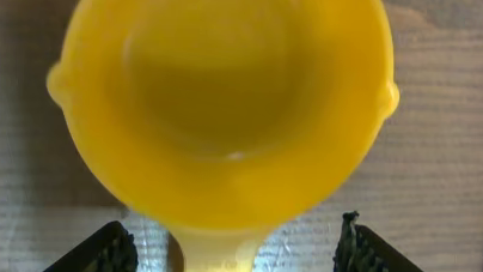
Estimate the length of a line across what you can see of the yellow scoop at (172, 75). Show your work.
Real size ≈ 6.4 cm
Edges: (76, 8), (335, 189)
Size in the image = √((335 - 76)² + (189 - 8)²) = 316 px
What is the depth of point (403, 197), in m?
0.125
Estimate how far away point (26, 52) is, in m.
0.097
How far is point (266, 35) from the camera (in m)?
0.098
